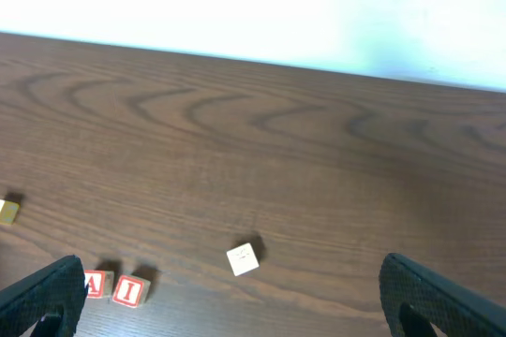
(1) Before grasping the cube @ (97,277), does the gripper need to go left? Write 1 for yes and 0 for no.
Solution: 1
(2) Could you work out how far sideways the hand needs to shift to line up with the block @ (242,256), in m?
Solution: 0.016m right
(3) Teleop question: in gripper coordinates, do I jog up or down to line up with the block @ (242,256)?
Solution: down
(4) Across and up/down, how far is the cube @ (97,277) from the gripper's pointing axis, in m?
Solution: 0.159m left, 0.203m down
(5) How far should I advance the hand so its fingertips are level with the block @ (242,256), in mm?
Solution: 217mm
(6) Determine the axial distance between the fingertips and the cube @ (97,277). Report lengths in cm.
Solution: 20.5cm
